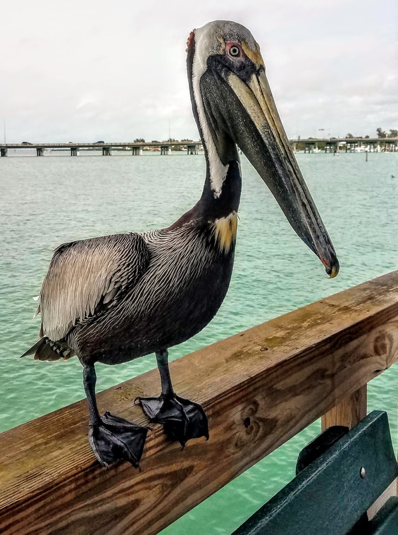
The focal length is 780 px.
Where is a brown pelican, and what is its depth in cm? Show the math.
Location: (178, 255)
Edge pixels: (89, 441), (262, 59)
Size in the image = √((262 − 89)² + (441 − 59)²) = 419 px
True size ≈ 68.0 cm
Distance from the camera = focal length × true size / size in the image = 780 × 68.0 / 419 = 126.6 cm
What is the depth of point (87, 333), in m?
1.290
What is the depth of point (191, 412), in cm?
141.6
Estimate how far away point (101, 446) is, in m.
1.289
